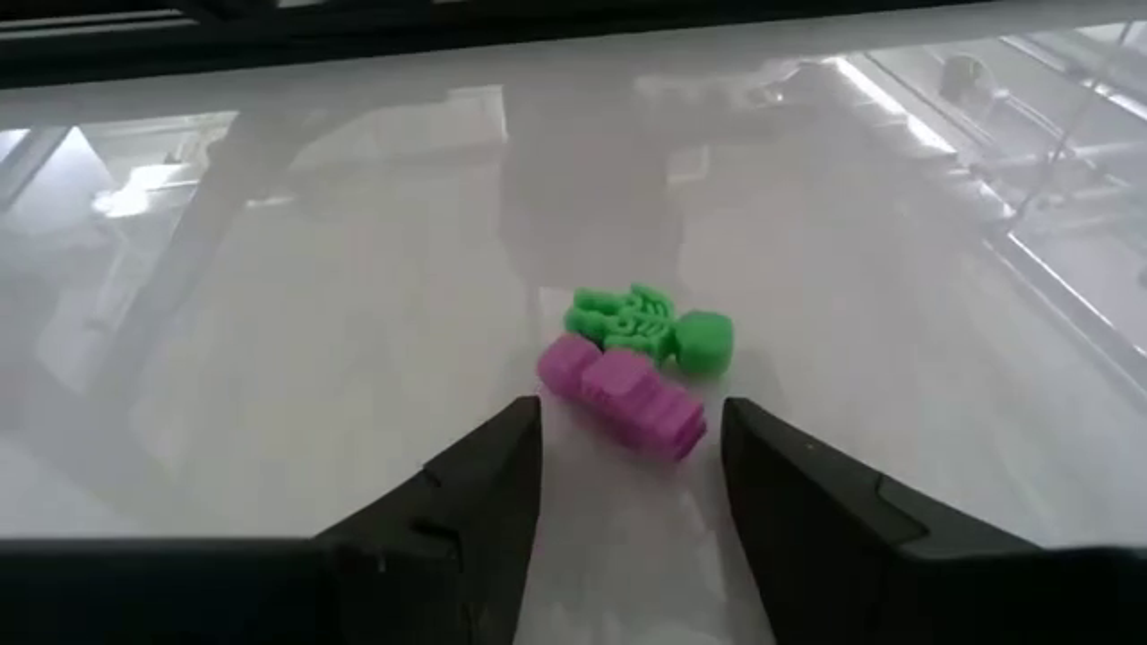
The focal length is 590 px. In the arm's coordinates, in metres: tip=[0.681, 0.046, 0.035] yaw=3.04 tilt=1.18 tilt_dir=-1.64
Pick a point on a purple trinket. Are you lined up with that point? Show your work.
Purple trinket: at (622, 398)
Going straight down, the gripper lands at: (631, 424)
Offset right in the image ≈ -0.001 m
Offset up in the image ≈ 0.003 m
Image right, in the arm's axes = (cos(yaw), sin(yaw)) = (cos(3.04), sin(3.04)) = (-0.995, 0.101)
Image up, in the arm's axes = (-sin(yaw), cos(yaw)) = (-0.101, -0.995)
Move = offset right × image right + offset up × image up = -0.001 × (-0.995, 0.101) + 0.003 × (-0.101, -0.995) = (0.001, -0.003) m
New position = tip + move = (0.681, 0.046) + (0.001, -0.003) = (0.682, 0.043) m
Length of the move = √(0.001² + (-0.003)²) = 0.003 m
Lined up (within 0.02 m)? 0.003 < 0.02, so yes
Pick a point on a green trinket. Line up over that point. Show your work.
Green trinket: at (644, 332)
Going straight down, the gripper lands at: (631, 424)
Offset right in the image ≈ 0.004 m
Offset up in the image ≈ 0.022 m
Image right, in the arm's axes = (cos(yaw), sin(yaw)) = (cos(3.04), sin(3.04)) = (-0.995, 0.101)
Image up, in the arm's axes = (-sin(yaw), cos(yaw)) = (-0.101, -0.995)
Move = offset right × image right + offset up × image up = 0.004 × (-0.995, 0.101) + 0.022 × (-0.101, -0.995) = (-0.006, -0.021) m
New position = tip + move = (0.681, 0.046) + (-0.006, -0.021) = (0.675, 0.025) m
Length of the move = √((-0.006)² + (-0.021)²) = 0.022 m
Already lined up (within 0.02 m)? 0.022 ≥ 0.02, so no
